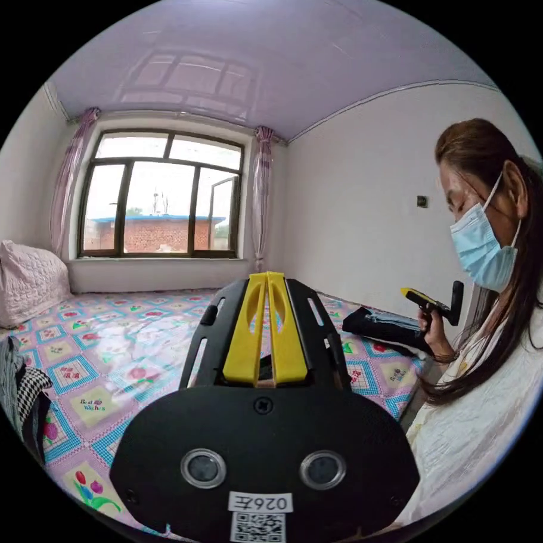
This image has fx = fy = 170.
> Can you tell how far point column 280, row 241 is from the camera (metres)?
2.57 m
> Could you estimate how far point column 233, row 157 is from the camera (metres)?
2.24 m
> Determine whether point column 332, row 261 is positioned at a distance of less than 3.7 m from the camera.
Yes
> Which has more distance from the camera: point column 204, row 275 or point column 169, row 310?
Point column 204, row 275
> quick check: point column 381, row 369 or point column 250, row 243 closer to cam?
Point column 381, row 369
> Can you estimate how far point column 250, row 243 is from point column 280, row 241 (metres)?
0.48 m
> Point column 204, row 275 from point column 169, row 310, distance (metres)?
0.86 m
